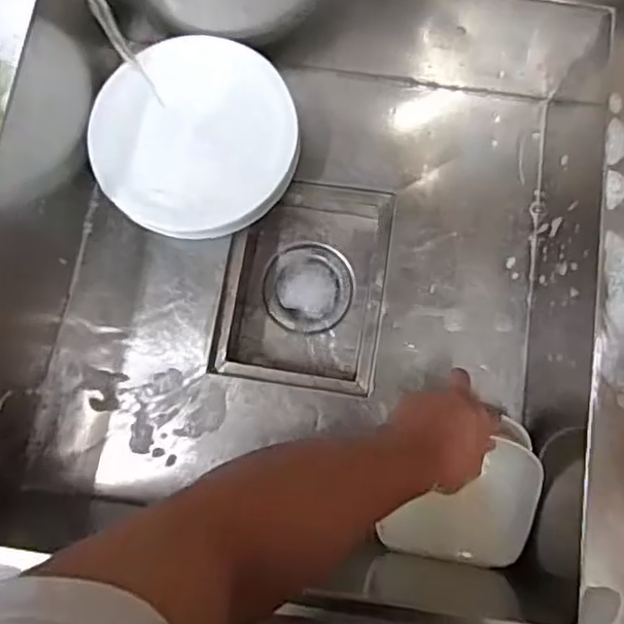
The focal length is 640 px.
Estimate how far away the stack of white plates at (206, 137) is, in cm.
74.2
